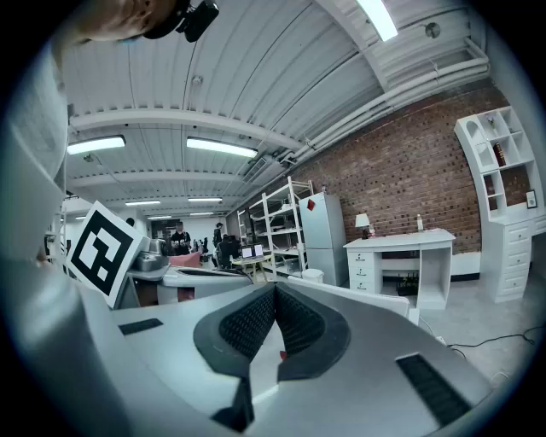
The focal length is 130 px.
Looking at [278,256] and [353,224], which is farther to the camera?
[278,256]

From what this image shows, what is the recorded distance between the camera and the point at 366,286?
1278 millimetres

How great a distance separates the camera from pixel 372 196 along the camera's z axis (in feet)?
5.768

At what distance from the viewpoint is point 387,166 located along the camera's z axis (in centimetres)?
149.6

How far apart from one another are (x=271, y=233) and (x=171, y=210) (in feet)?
15.325

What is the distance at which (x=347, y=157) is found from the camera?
2.027 meters

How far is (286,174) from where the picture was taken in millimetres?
3411

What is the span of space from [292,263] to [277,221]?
4.818 ft

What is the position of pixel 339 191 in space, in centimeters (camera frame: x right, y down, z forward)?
(120.4, -51.8, 224.8)

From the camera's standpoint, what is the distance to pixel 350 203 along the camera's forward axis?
209.0cm

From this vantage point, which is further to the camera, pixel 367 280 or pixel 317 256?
pixel 317 256

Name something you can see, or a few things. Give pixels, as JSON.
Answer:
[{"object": "desk", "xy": [400, 260]}]

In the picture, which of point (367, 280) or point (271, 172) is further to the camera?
point (271, 172)

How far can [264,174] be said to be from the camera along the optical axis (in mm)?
3392

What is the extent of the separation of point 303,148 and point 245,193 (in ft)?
11.757

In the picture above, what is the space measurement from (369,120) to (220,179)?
3755mm

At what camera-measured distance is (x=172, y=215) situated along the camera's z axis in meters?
4.614

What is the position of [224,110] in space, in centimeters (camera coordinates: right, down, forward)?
(-78.4, -169.3, 157.7)
